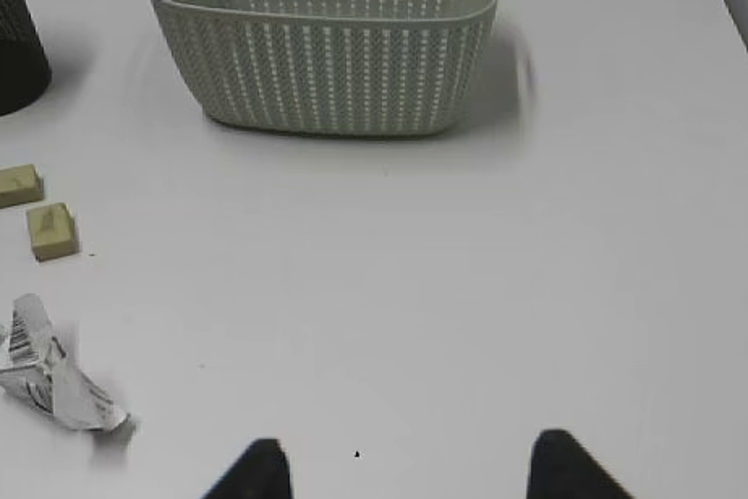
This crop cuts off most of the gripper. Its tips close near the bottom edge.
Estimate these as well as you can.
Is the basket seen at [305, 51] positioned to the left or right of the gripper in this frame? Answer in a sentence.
In this image, the basket seen at [305, 51] sits on the gripper's left.
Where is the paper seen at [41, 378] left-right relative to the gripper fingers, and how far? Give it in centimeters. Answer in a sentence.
In the left-right direction, the paper seen at [41, 378] is displaced from the claw by 17.5 cm left.
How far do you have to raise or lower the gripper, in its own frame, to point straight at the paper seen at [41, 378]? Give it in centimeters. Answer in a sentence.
The gripper's vertical error to the paper seen at [41, 378], expressed in its own frame, is 10.9 cm down.
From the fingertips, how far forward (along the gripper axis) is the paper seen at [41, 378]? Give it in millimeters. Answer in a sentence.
To be level with the paper seen at [41, 378], the gripper must still advance 247 mm.
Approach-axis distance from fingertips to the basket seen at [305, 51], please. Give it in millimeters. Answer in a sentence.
The forward offset of the basket seen at [305, 51] from the gripper's fingertips along the gripper's axis is 376 mm.
